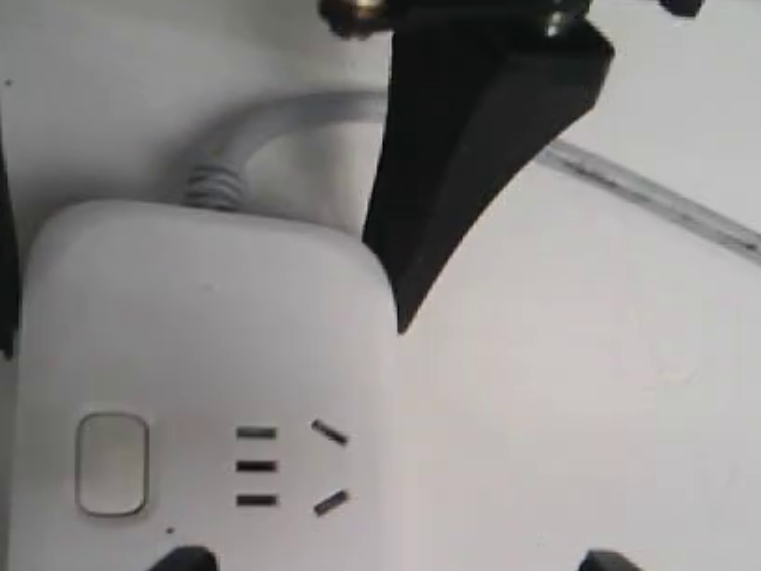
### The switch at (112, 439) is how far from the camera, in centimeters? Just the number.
16

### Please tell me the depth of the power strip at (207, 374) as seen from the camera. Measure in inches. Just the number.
7

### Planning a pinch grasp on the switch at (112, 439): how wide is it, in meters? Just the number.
0.01

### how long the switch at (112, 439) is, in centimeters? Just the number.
2

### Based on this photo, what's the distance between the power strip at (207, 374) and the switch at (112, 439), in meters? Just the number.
0.02

